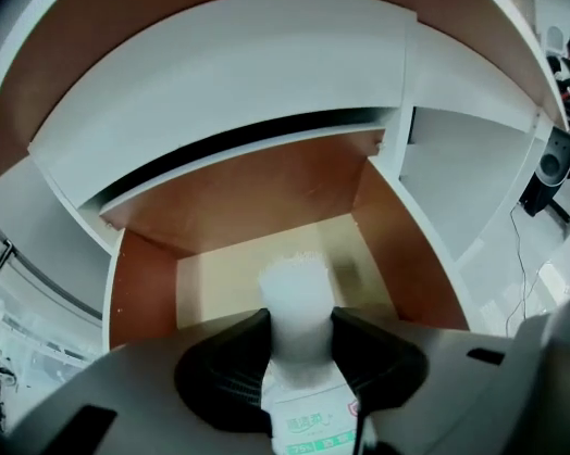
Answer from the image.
(1) What is the depth separation between the surface at (431, 241) and the surface at (166, 194), the farther of the two?
Solution: roughly 36 mm
(2) Pick the nearer of the surface at (444, 289) and the surface at (398, 230).
Solution: the surface at (444, 289)
(3) How do the surface at (313, 282) and the surface at (191, 209) compare, which is closer to the camera?
Solution: the surface at (313, 282)
